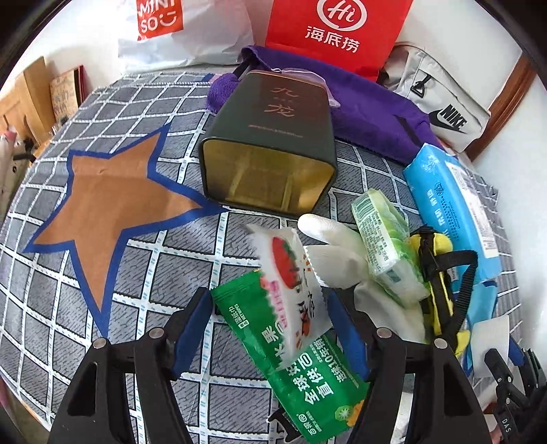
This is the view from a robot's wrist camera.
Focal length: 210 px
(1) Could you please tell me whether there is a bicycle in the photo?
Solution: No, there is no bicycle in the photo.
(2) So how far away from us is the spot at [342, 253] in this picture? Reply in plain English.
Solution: Seen from the camera, the spot at [342, 253] lies at a depth of 4.5 inches.
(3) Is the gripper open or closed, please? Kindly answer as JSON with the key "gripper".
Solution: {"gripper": "open"}
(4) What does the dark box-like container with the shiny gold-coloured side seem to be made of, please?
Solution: It seems to be made of metal.
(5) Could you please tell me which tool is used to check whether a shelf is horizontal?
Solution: A spirit level
